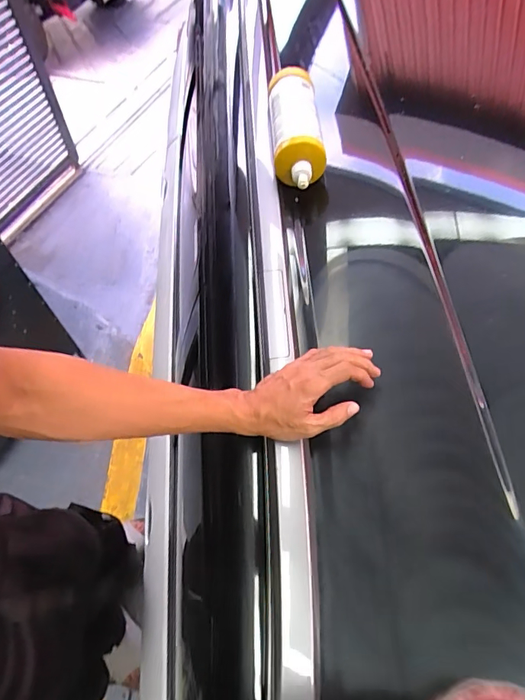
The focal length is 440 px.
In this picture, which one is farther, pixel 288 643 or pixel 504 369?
pixel 288 643

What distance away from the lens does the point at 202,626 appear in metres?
1.117

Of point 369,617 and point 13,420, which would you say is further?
point 369,617

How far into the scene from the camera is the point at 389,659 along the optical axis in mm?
453

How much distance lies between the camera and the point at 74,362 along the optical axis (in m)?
0.417

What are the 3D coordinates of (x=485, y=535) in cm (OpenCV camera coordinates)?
(24.5, 20.4, 48.4)

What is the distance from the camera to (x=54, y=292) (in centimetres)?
252.9

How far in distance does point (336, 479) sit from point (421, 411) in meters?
0.133

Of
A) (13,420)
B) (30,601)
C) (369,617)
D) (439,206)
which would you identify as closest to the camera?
(13,420)

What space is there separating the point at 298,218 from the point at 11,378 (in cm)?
54.7

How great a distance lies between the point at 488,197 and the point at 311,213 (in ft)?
6.902

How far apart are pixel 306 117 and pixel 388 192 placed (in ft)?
5.046

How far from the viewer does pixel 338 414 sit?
491mm

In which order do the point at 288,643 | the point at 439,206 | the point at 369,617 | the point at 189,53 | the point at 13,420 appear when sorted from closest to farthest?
the point at 13,420 < the point at 369,617 < the point at 288,643 < the point at 189,53 < the point at 439,206

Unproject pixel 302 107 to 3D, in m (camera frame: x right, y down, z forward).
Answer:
(0.070, -0.424, 0.785)

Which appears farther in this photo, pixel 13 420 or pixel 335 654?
pixel 335 654

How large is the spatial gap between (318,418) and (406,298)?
0.231 m

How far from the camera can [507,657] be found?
433 millimetres

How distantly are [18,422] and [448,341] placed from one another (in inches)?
18.94

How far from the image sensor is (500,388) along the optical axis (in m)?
0.547

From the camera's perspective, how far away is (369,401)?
1.930ft

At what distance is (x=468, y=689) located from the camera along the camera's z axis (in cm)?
43.1

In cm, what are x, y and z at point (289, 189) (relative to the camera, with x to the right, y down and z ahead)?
(4.5, -26.5, 74.0)
